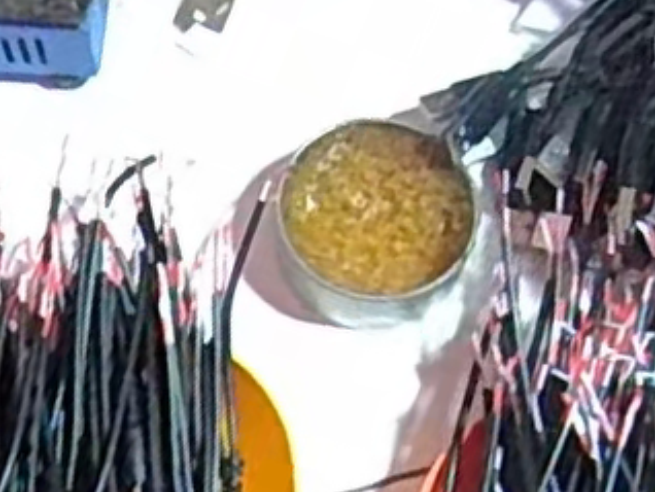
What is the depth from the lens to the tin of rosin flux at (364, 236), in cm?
39.8
